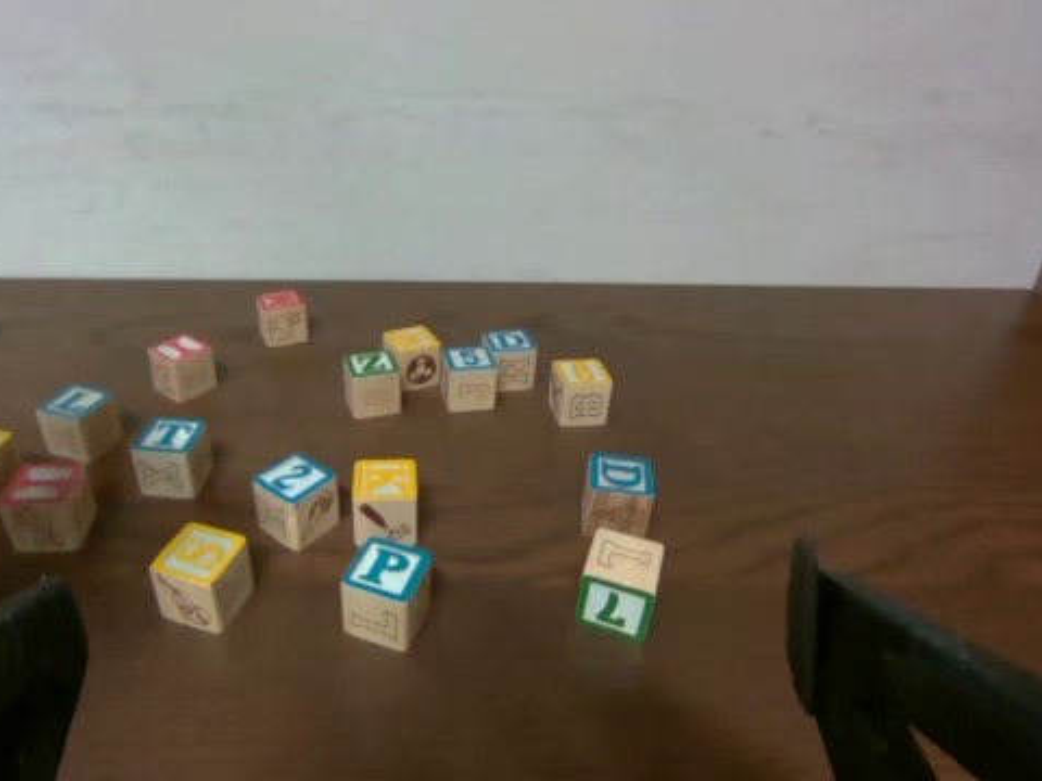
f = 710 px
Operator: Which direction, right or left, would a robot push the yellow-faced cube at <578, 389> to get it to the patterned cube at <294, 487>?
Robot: left
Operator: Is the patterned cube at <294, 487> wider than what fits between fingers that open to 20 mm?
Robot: yes
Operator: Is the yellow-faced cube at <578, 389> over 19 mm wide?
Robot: yes
